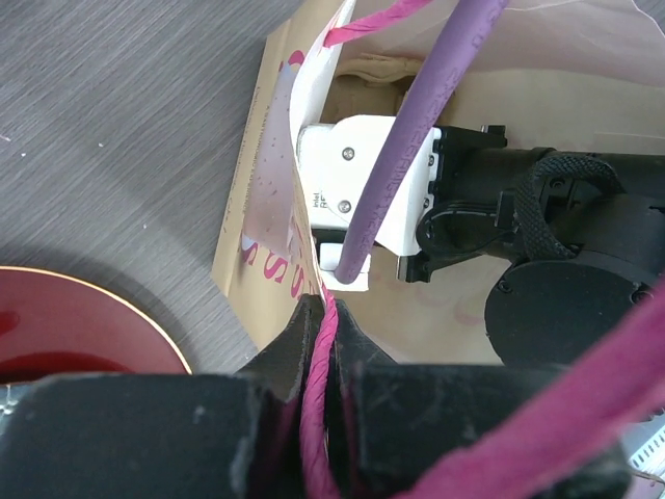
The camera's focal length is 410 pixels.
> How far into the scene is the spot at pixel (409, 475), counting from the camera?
Seen from the camera, the spot at pixel (409, 475) lies at a depth of 1.2 in.
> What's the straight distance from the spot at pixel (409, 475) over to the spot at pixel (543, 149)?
A straight line from the spot at pixel (409, 475) to the spot at pixel (543, 149) would be 7.5 in long.
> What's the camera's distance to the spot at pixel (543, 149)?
Looking through the camera, the spot at pixel (543, 149) is about 7.2 in away.
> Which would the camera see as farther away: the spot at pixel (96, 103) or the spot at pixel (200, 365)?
Looking at the spot at pixel (96, 103) and the spot at pixel (200, 365), the one further back is the spot at pixel (200, 365).
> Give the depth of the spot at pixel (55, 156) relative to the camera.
In this image, the depth of the spot at pixel (55, 156) is roughly 12.6 in.
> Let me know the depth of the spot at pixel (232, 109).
The distance between the lens and the spot at pixel (232, 109) is 13.6 in.
